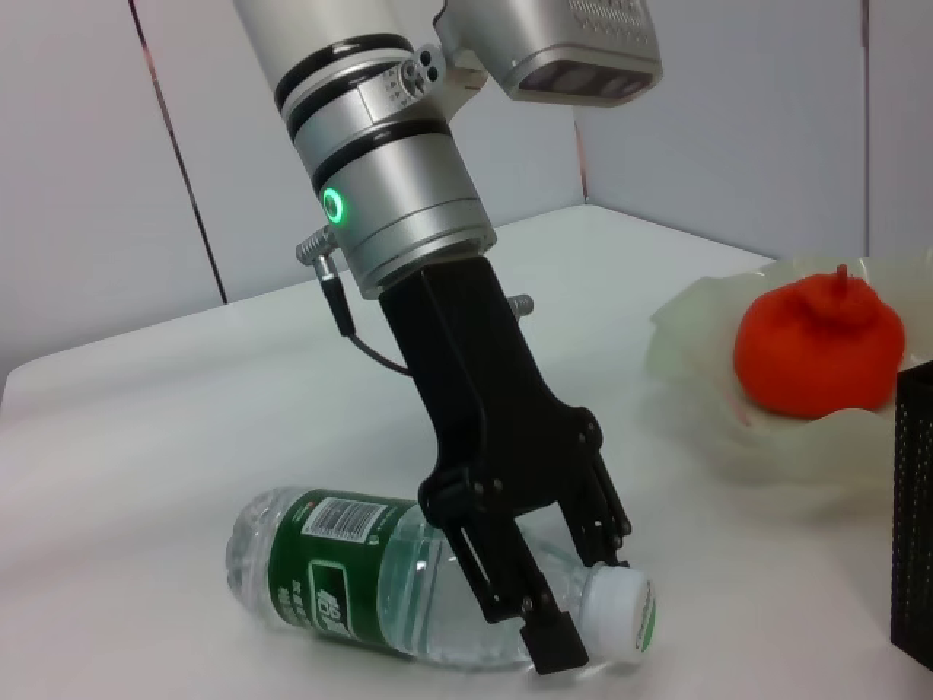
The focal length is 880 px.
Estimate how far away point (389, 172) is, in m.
0.310
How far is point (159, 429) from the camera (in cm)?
62.9
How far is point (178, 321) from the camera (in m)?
0.853
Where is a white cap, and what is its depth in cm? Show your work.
Pixel: (624, 613)
Opposite edges: (610, 657), (626, 567)
Span in pixels = √((626 - 610)² + (657 - 567)²) = 91 px
True span ≈ 3.2 cm
Depth = focal length × true span / span in pixels = 880 × 3.2 / 91 = 30.9 cm
